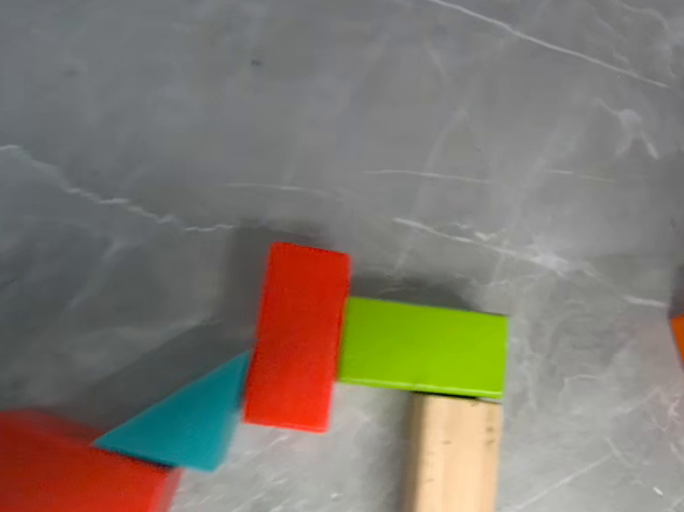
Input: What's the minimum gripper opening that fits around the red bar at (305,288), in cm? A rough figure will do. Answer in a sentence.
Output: The physical width of the red bar at (305,288) comes out to 3 centimeters.
